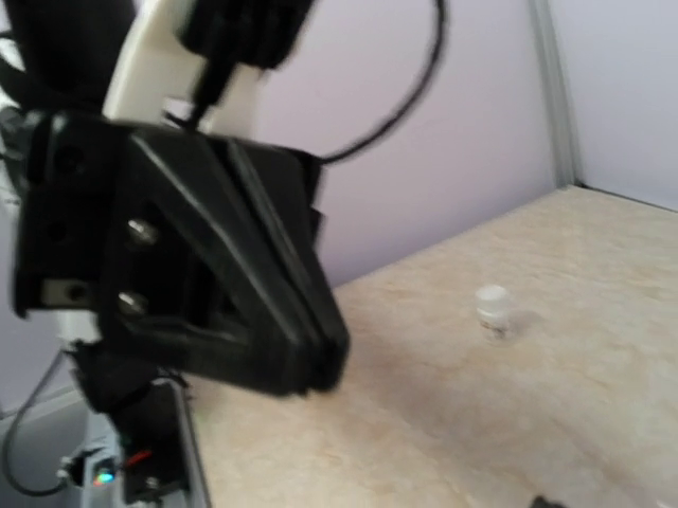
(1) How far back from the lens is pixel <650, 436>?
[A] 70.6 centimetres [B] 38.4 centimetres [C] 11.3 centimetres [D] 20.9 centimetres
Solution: B
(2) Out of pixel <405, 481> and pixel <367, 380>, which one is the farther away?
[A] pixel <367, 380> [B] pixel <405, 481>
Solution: A
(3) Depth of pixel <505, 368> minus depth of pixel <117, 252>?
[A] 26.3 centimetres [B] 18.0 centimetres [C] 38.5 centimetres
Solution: C
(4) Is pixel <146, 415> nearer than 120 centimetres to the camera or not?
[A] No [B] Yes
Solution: B
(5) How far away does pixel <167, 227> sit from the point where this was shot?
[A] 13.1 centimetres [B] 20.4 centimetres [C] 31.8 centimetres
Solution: A
